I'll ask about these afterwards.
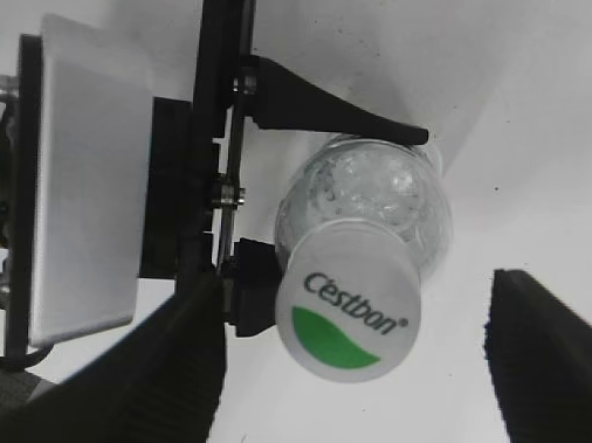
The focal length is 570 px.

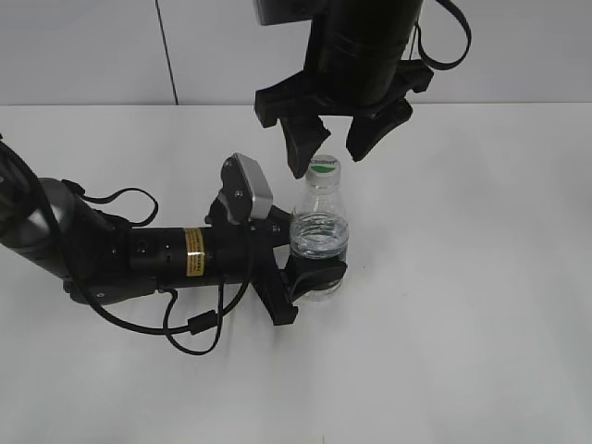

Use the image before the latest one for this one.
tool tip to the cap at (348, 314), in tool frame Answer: Left by 2 mm, up by 1 mm and back by 2 mm
